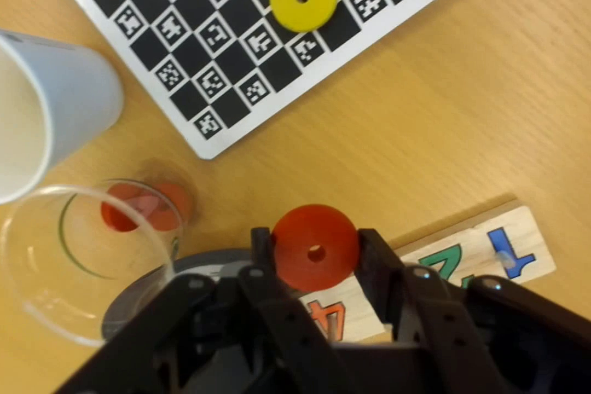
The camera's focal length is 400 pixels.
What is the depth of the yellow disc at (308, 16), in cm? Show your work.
True span ≈ 3.1 cm
Edges: (274, 16), (331, 16)
Span in pixels = 331 - 274 = 57 px
Depth = focal length * true span / span in pixels = 400 * 3.1 / 57 = 21.8 cm
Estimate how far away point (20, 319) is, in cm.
38.0
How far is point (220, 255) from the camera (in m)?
0.303
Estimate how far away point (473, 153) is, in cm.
25.5
